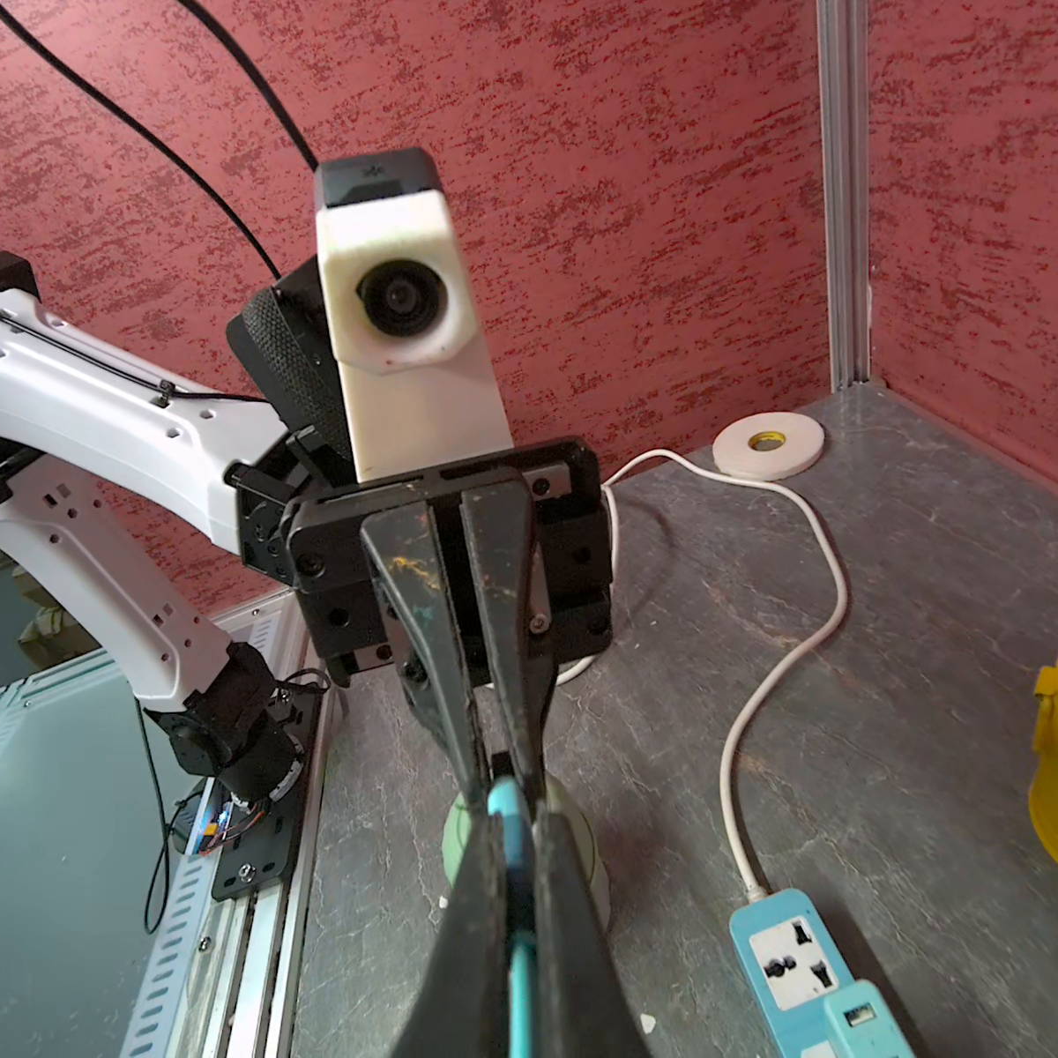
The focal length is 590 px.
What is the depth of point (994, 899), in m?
0.333
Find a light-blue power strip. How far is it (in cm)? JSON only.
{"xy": [792, 972], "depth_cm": 31.5}
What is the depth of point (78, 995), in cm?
47.0
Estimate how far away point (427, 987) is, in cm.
6.6
